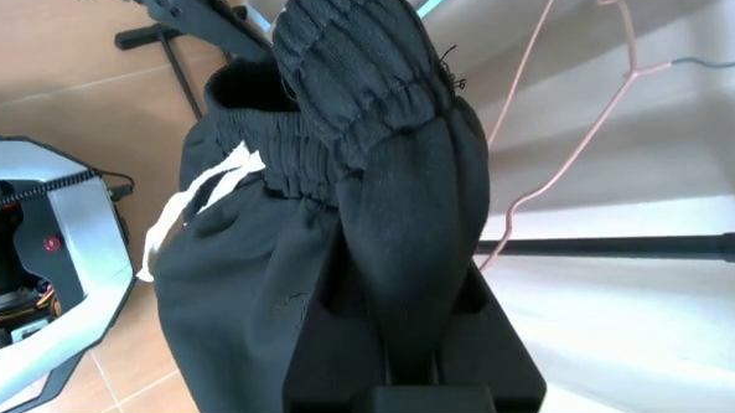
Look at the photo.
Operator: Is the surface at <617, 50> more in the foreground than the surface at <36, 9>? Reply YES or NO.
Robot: YES
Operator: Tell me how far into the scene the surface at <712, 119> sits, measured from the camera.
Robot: It's about 43.5 cm away.
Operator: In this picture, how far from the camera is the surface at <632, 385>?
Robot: Its depth is about 64.7 cm.
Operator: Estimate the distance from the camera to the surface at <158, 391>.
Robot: Maybe 111.7 cm.
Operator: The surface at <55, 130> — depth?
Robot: 100.1 cm, roughly.
